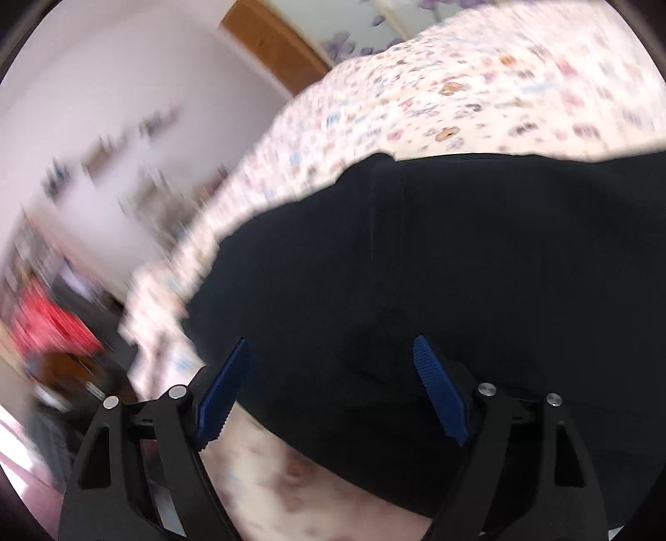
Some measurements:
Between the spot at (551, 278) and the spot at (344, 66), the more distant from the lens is the spot at (344, 66).
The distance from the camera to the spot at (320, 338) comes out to 6.3 in.
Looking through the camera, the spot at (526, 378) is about 3.0 in away.
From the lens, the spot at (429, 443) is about 3.5 in away.
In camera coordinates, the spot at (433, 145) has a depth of 8.6 in.
